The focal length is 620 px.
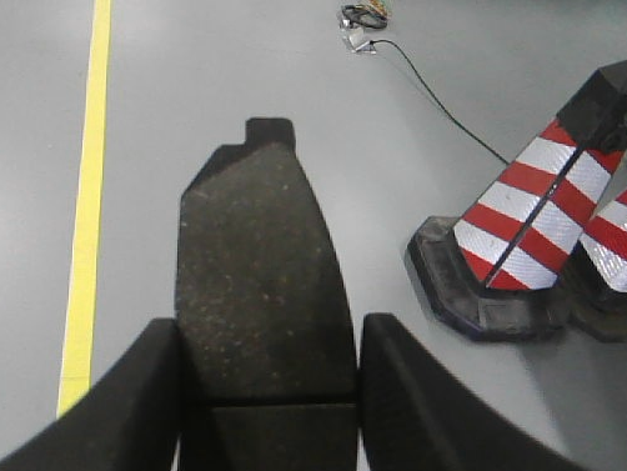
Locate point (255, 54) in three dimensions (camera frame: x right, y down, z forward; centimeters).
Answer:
(-20.4, -64.0, 213.3)

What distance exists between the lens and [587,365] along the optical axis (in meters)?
1.527

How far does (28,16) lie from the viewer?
1.959m

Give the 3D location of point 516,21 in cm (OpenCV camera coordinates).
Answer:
(92.7, -98.1, 285.3)

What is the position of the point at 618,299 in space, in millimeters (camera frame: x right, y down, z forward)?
(757, 156, 1608)

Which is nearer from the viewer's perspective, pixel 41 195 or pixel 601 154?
pixel 601 154

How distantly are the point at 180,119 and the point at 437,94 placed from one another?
972 mm

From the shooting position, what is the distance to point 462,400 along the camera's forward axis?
9.1 centimetres

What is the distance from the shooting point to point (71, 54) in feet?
6.159

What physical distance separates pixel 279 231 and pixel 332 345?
26 mm

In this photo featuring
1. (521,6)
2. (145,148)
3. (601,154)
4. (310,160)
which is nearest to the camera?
(601,154)

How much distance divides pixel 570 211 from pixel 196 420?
53.65 inches

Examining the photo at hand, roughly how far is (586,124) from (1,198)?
129.0cm

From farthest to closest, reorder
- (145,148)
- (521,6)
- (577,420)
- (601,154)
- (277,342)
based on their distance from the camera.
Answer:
(521,6)
(145,148)
(577,420)
(601,154)
(277,342)

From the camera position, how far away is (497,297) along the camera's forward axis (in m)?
1.512

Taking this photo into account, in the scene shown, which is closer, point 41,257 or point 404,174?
point 41,257

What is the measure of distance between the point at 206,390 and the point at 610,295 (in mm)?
1671

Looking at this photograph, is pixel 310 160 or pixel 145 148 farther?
pixel 310 160

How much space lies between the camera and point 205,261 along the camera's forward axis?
0.122 metres

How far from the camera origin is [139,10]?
7.048ft

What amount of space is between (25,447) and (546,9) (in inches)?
133.39

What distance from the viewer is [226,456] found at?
0.375ft

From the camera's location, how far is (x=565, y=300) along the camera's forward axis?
1.572m
